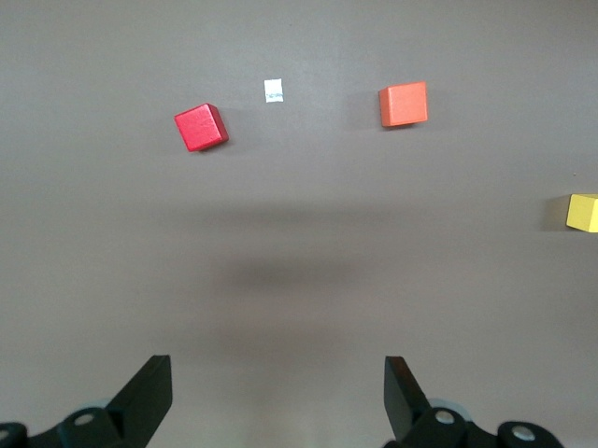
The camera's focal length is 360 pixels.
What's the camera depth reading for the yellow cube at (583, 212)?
52.8 cm.
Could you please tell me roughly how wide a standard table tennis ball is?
About 40 mm across
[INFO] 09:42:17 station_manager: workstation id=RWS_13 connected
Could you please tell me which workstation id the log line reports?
The log line reports the workstation id RWS_13.
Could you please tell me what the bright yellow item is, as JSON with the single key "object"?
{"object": "cube"}
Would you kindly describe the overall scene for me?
The photo looks down on a plain grey surface with a few small, brightly coloured blocks and a little white scrap spread across it. Two dark gripper fingers reach in from the bottom of the view, and soft shadows fall across the surface.
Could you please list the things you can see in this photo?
I can see a red cube, an orange cube, a yellow cube, a small white scrap and two black gripper fingers on or above a grey surface.
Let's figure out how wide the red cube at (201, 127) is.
5.7 cm.
